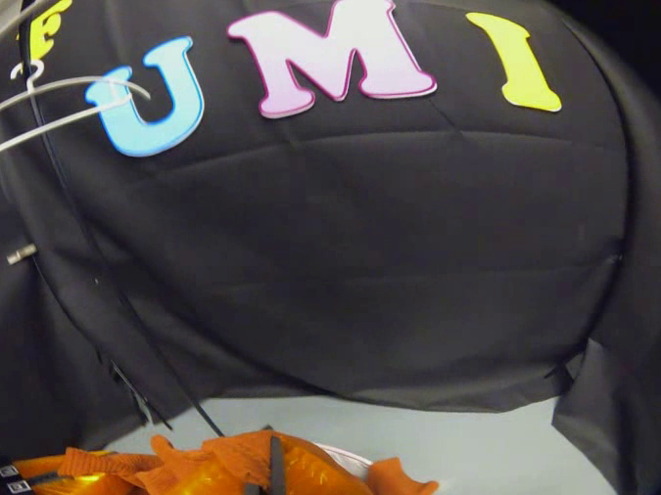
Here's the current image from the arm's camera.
farther object (the surface at column 222, row 172 | the surface at column 251, row 289) = the surface at column 251, row 289
range offset the surface at column 169, row 273 behind the surface at column 391, row 116 = 20.3cm
direct distance the surface at column 222, row 172–the surface at column 169, row 273 = 34.2cm
depth at the surface at column 79, row 204 = 65.2cm
spatial distance the surface at column 79, row 204 to the surface at column 32, row 239 = 25.4cm
camera range to the surface at column 438, row 286 = 68.2cm
